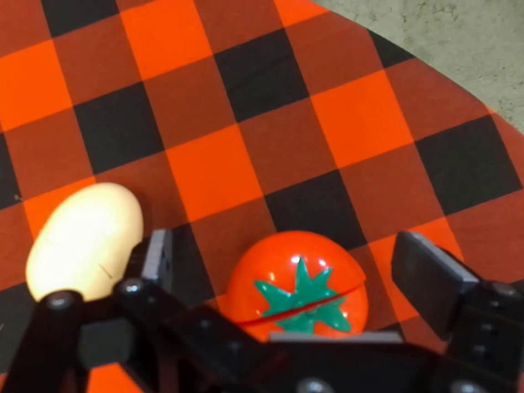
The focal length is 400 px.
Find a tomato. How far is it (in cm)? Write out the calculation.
Location: (298, 279)
Edge pixels: (228, 287), (364, 282)
Apparent span = sqrt((364 - 228)**2 + (287 - 282)**2) = 136 px
Real span ~ 5.8 cm
Distance = focal length * real span / apparent span = 400 * 5.8 / 136 = 17.1 cm
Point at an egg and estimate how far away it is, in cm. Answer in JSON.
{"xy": [89, 236], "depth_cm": 18.2}
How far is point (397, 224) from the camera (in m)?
0.207
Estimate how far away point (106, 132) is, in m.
0.226
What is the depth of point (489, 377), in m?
0.076
